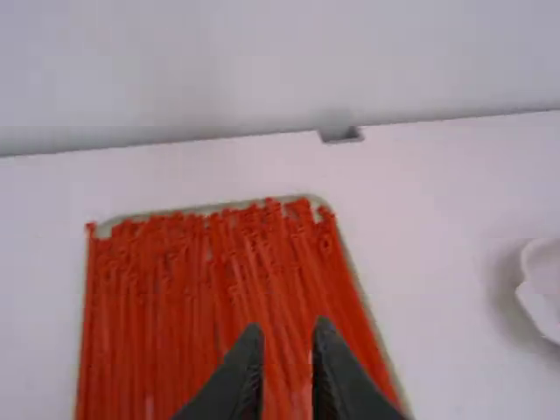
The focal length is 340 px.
### What's the depth to the surface at (82,83)? [mm] Answer in JSON.
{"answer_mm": 379}

### Between the surface at (82,83) and the surface at (518,289), how far is it? [mm] Answer in JSON.
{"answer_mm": 510}

### Which one's further back, the surface at (120,21) or the surface at (47,339)? Answer in JSON.
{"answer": "surface at (120,21)"}

